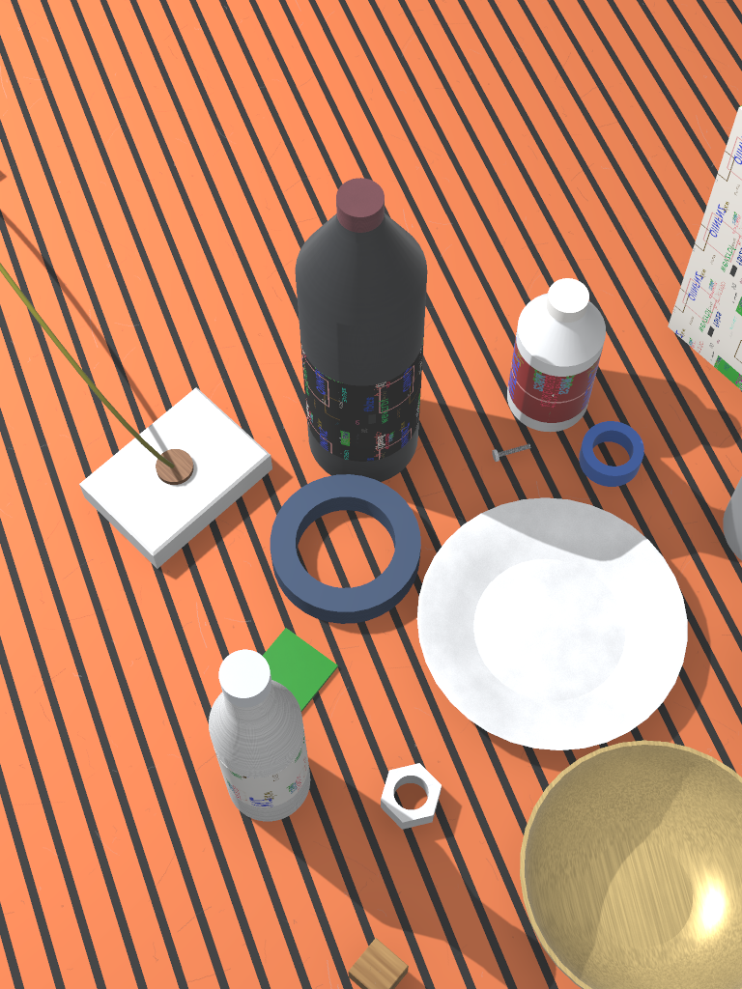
Question: Let me know the depth of the bottle at pixel (361,336). [cm] A rough figure will do.
Answer: 100

Question: Estimate how far from the lens pixel (706,330) is. [cm] A rough figure will do.
Answer: 122

Question: Give the depth of the plate at pixel (552,624) relative to the camera. [cm] A rough figure will do.
Answer: 114

Question: Estimate the distance from the camera to pixel (741,267). [cm] A rough figure will do.
Answer: 113

Question: depth from camera for pixel (362,620)
[cm] A rough figure will do.
Answer: 114

Question: Could you check if pixel (391,608) is closer to the camera than 200 cm? Yes or no?
Answer: Yes.

Question: How far away from the viewer does pixel (292,238) sit (cm)? A rough figure will do.
Answer: 130

Question: What's the z-distance of pixel (478,628) from the camera (cm)? A rough figure will do.
Answer: 114

